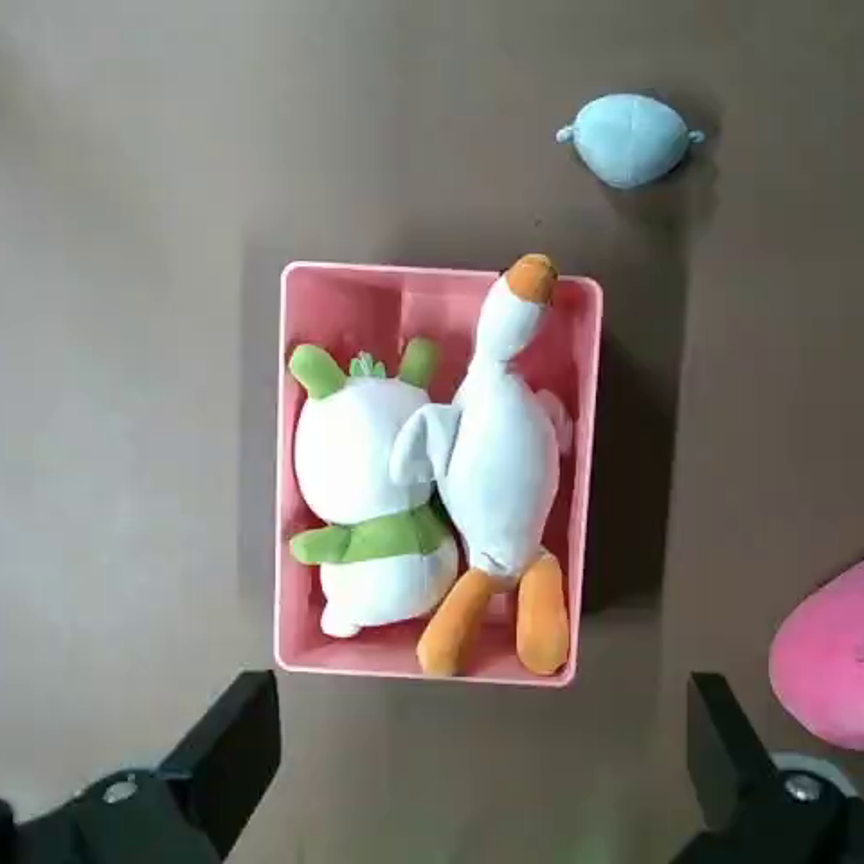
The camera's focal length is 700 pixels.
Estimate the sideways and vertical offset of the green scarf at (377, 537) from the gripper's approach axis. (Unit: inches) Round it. Shift 4 in left and 3 in down.
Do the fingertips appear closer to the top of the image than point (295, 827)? Yes.
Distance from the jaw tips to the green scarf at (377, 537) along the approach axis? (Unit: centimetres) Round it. Estimated 38 cm.
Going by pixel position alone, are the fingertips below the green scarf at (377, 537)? Yes.
